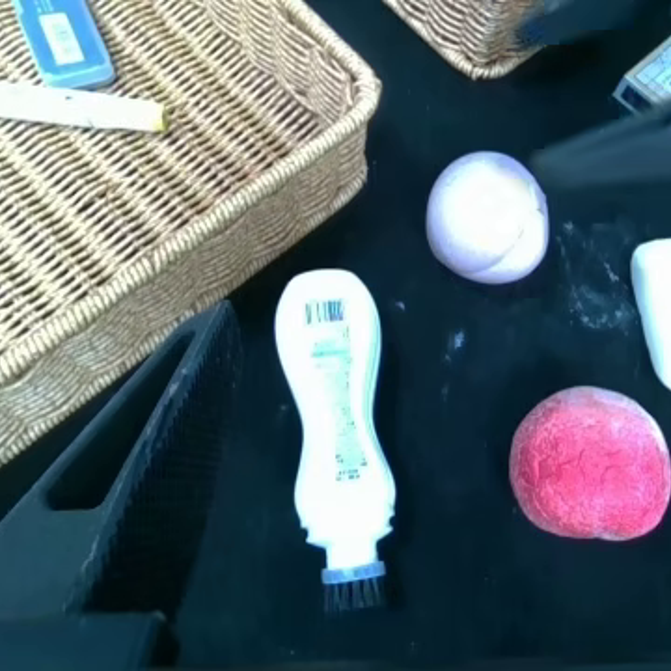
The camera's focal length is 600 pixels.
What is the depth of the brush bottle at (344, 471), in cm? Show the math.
Physical size ≈ 13.6 cm
Edges: (320, 272), (358, 580)
Size in the image = sqrt((358 - 320)^2 + (580 - 272)^2) = 310 px
Depth = focal length * physical size / size in the image = 600 * 13.6 / 310 = 26.3 cm
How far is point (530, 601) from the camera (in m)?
0.276
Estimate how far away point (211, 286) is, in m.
0.288
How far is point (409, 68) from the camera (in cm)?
37.9
